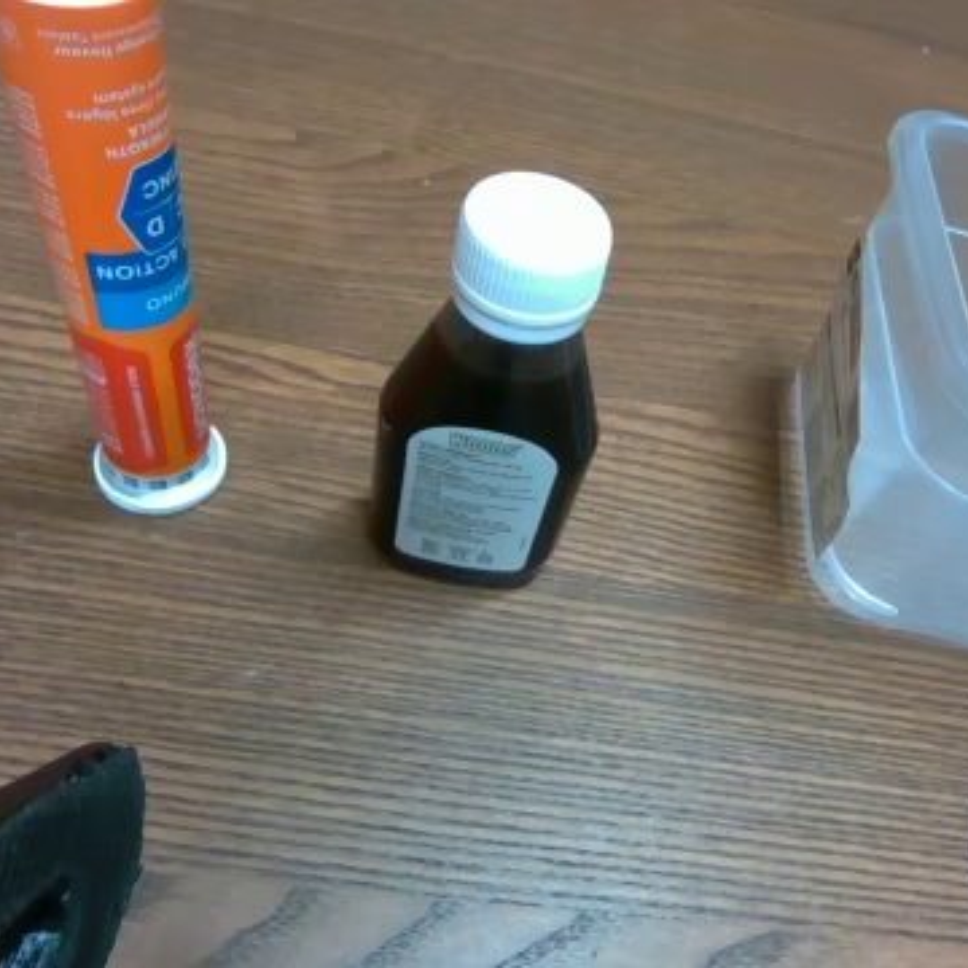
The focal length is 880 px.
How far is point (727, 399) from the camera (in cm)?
31.3
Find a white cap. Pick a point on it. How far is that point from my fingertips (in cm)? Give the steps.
Where the fingertips would meet: pixel (547, 796), depth: about 9.5 cm
White cap: pixel (533, 246), depth: about 16.0 cm
Forward = object depth - fingertip depth = 16.0 - 9.5 = 6.5 cm
Right of the fingertips: about -0.3 cm
Down from the fingertips: about -7.8 cm
Straight-line distance = sqrt(forward^2 + right^2 + down^2) = sqrt(6.5^2 + (-0.3)^2 + (-7.8)^2) = 10.2 cm
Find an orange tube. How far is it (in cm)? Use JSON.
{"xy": [79, 49], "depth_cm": 13.9}
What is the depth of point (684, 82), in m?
0.451
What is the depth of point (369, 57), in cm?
39.8
